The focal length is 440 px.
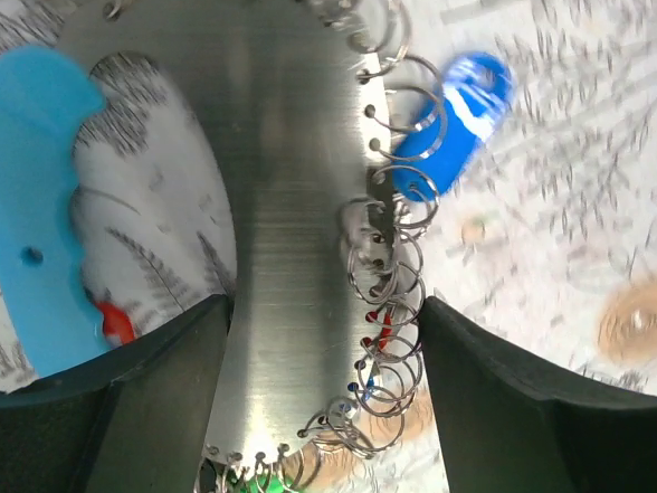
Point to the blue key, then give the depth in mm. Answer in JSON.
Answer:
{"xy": [458, 115], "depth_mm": 132}

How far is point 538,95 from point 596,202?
0.149 ft

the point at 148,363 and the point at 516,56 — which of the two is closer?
the point at 148,363

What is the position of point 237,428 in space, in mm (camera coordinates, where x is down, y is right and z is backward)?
(70, -35, -166)

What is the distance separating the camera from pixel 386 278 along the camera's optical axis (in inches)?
5.93

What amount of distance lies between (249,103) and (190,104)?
1.7 centimetres

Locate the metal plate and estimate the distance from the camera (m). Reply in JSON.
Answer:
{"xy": [296, 198], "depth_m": 0.137}

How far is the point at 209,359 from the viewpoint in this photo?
12.7cm

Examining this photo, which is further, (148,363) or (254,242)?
(254,242)

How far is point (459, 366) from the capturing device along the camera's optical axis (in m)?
0.105

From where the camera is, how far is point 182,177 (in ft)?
0.434

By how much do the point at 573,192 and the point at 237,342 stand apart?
0.128m

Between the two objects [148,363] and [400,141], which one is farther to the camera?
[400,141]

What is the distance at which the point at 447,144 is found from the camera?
0.134 metres

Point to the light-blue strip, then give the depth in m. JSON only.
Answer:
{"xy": [28, 209], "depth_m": 0.127}

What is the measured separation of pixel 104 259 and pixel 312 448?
4.27 inches

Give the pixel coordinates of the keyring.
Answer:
(400, 187)

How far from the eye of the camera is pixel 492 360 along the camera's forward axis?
0.294 ft

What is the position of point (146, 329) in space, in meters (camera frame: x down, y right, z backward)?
(0.028, -0.063, -0.149)

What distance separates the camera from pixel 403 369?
16.5 cm

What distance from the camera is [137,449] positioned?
3.18 inches
